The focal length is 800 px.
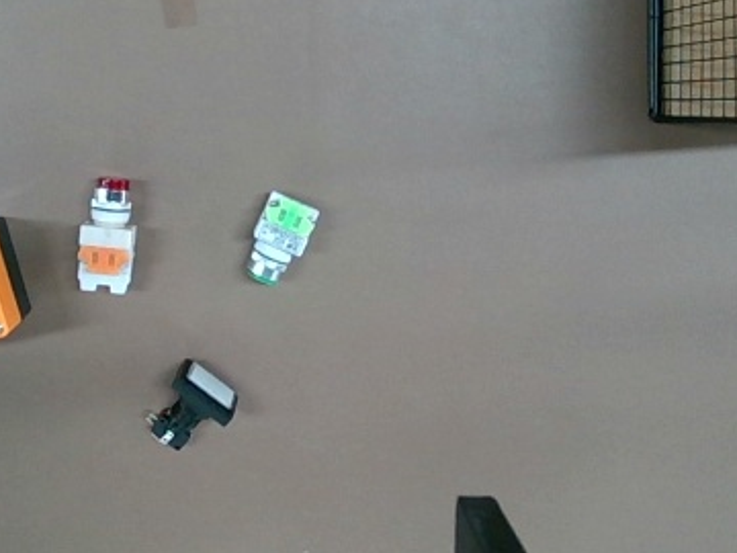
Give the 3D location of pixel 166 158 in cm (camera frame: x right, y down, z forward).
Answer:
(-14.8, -8.6, 56.5)

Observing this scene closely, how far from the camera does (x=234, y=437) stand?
617 mm

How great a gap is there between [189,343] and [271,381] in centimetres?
7.0

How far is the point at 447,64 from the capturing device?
0.584 metres

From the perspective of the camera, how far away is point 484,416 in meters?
0.646

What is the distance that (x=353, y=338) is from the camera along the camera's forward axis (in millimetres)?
616

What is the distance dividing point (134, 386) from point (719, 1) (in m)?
0.512

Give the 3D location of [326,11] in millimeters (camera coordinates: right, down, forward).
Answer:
(-31, -192, 562)

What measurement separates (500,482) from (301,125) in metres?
0.324

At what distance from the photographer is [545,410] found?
653 mm

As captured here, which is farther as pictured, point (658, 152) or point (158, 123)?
point (658, 152)

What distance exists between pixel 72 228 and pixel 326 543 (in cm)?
31.9

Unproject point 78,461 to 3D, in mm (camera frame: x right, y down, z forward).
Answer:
(-224, 143, 601)

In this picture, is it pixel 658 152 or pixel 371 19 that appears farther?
pixel 658 152

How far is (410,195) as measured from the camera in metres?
0.600

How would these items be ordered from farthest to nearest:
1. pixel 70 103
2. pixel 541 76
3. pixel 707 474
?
pixel 707 474, pixel 541 76, pixel 70 103

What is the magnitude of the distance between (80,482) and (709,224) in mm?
525

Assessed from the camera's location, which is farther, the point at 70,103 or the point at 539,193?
the point at 539,193

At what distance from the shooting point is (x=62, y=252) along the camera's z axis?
0.567 metres

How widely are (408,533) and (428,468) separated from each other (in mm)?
57

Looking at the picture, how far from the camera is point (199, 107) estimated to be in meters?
0.561

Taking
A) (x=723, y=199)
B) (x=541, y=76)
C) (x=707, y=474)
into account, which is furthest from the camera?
(x=707, y=474)

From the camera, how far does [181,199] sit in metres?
0.573
